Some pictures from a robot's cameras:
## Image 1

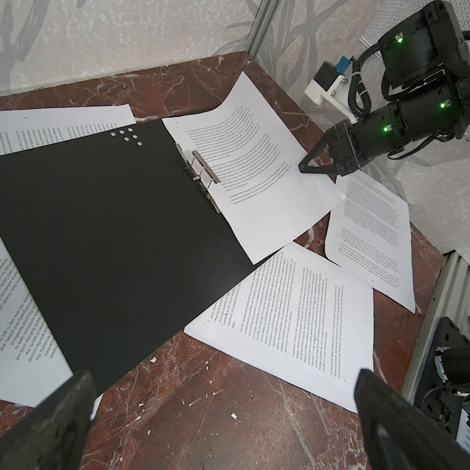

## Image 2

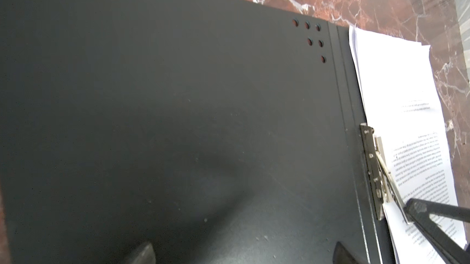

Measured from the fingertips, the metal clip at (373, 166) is 18.6 centimeters away.
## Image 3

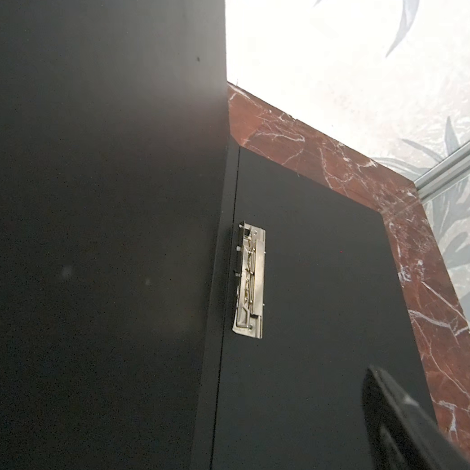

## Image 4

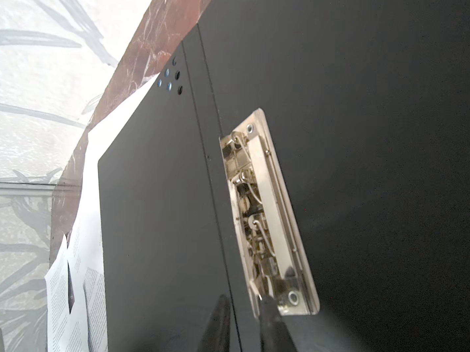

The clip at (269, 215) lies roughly 4.1 centimeters from the fingertips.
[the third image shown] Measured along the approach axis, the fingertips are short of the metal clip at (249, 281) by 14.2 centimeters.
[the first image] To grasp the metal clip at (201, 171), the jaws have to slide left.
